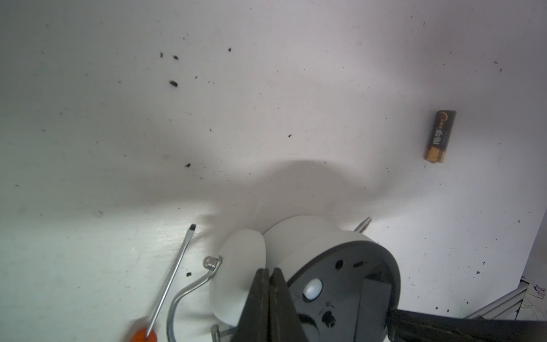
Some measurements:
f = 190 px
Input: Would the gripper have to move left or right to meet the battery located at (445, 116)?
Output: Confirmed: right.
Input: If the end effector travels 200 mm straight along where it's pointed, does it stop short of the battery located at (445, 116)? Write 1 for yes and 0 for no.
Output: 0
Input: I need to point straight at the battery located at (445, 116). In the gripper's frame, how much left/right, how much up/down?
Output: It's 172 mm to the right and 46 mm up.
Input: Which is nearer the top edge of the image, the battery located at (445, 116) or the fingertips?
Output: The battery located at (445, 116) is closer to the top edge than the fingertips.
